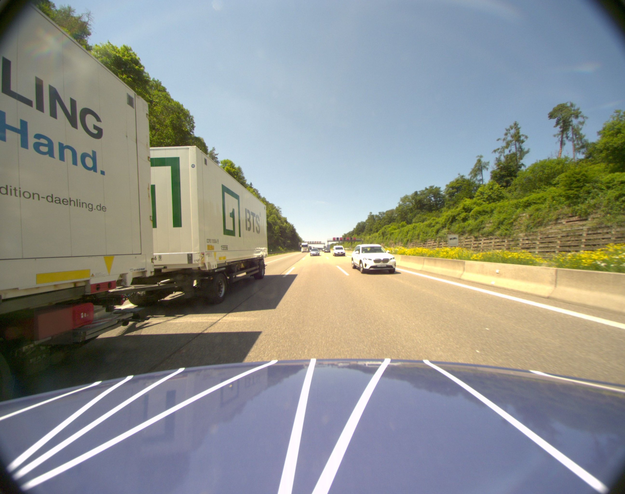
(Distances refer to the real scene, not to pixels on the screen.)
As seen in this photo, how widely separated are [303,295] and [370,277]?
4986mm

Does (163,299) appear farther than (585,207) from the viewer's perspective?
No

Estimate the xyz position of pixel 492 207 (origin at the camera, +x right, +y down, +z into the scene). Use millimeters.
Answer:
(31253, -7306, 38300)

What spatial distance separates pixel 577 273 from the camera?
5.85m

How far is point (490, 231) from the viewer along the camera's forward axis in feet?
121

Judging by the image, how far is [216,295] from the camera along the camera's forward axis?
6.16 m

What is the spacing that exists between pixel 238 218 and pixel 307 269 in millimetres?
9419

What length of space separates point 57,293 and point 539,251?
4134 cm

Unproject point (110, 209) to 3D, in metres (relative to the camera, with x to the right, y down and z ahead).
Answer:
(-2.74, -0.53, 2.96)

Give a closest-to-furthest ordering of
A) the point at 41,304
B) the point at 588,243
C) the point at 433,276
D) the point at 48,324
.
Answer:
the point at 41,304 → the point at 48,324 → the point at 433,276 → the point at 588,243

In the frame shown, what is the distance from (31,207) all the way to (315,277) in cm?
1066

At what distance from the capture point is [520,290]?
661 centimetres

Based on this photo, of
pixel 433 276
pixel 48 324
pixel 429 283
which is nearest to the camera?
pixel 48 324

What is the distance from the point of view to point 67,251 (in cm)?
243

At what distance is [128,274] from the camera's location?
3.21 metres

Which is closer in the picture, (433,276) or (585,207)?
(433,276)

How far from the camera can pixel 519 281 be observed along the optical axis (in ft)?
22.0

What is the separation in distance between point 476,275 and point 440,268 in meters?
2.56

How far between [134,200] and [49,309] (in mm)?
1733

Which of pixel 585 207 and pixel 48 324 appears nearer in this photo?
pixel 48 324

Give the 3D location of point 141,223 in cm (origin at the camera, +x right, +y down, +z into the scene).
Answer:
(-273, -41, 348)

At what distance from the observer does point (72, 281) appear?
2481mm

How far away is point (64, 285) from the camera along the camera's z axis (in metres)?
2.40
